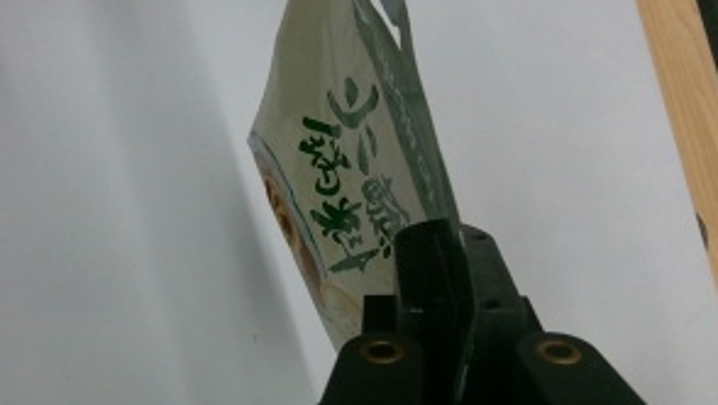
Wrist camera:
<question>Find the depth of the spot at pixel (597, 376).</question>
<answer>That's 6.1 cm.</answer>
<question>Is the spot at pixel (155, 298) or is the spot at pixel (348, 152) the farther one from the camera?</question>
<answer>The spot at pixel (155, 298), I'd say.</answer>
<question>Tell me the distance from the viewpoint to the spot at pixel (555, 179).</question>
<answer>I'd say 35.4 cm.</answer>
